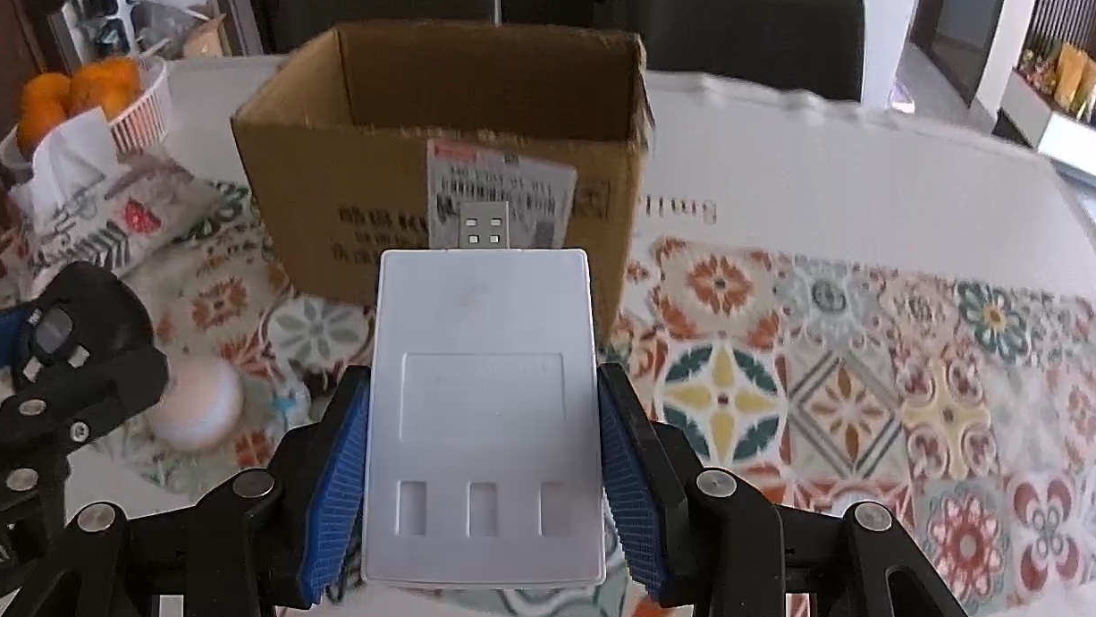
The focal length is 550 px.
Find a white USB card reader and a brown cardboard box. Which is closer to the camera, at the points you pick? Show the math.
White USB card reader: pixel (482, 459), depth ≈ 10.4 cm
Brown cardboard box: pixel (333, 140), depth ≈ 28.3 cm
Comparison: 10.4 < 28.3
Closer to the camera: white USB card reader
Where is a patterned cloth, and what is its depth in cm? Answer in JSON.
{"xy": [814, 414], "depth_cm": 29.5}
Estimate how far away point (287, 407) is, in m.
0.305
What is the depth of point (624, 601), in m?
0.231
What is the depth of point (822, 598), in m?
0.059
